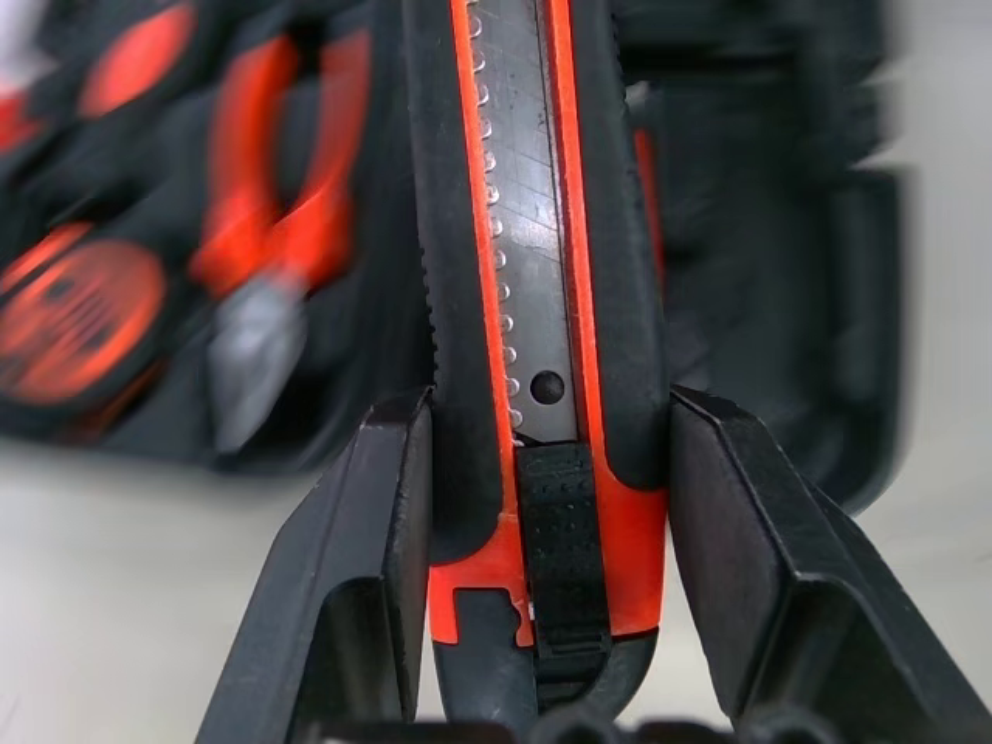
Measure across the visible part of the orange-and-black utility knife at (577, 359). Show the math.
Physical span: about 3.5 cm
Edges: (438, 366), (664, 356)
Span in pixels = sqrt((664 - 438)^2 + (366 - 356)^2) = 226 px
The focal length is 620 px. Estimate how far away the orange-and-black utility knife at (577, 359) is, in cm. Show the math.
Distance from the camera = focal length * physical span / span in pixels = 620 * 3.5 / 226 = 9.6 cm
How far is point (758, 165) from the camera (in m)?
0.183
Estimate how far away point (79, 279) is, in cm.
18.3
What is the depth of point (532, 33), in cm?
9.4
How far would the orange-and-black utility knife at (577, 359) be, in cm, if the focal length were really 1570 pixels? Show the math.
Distance from the camera = focal length * physical span / span in pixels = 1570 * 3.5 / 226 = 24.3 cm
